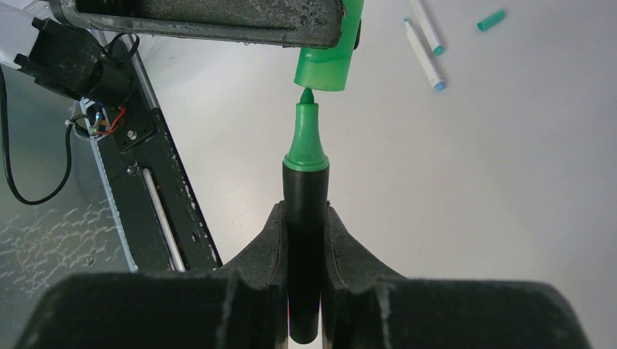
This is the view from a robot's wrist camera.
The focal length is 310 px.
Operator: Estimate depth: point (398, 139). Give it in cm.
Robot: 39.1 centimeters
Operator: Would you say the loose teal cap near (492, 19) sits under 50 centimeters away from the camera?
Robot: yes
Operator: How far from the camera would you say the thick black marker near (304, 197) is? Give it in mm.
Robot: 105 millimeters
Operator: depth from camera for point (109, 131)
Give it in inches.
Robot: 19.1 inches
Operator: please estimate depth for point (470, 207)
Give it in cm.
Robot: 35.7 centimeters
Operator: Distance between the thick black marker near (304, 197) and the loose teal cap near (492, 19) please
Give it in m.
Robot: 0.415 meters
